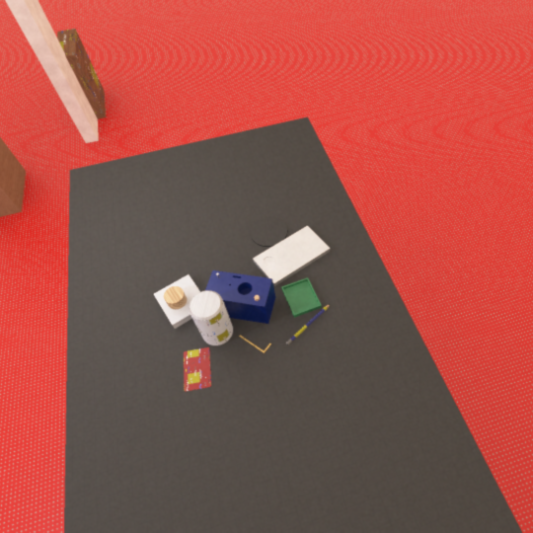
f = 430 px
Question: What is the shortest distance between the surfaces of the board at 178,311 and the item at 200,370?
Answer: 6.2 cm.

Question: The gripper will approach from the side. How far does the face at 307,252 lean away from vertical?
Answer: 90°.

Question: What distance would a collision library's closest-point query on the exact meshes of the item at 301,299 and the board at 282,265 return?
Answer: 1.7 cm.

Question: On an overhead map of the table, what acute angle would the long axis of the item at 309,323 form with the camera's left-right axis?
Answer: 42°.

